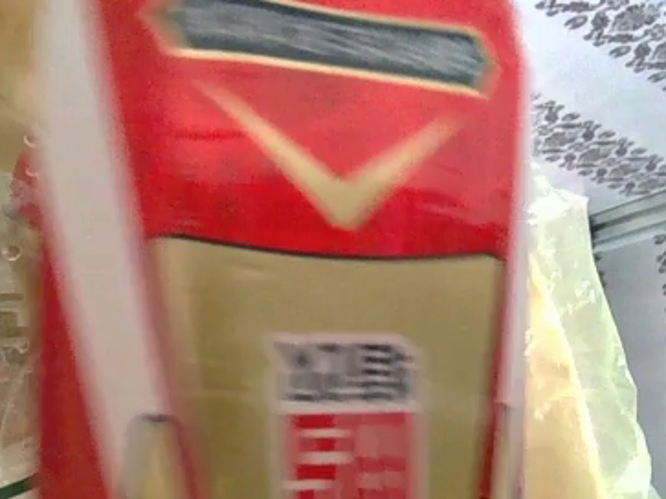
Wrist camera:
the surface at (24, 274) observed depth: 0.14m
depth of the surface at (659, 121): 0.67m
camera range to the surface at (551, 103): 0.63m
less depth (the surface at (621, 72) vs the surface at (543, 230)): The surface at (621, 72)
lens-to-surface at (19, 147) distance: 0.15m
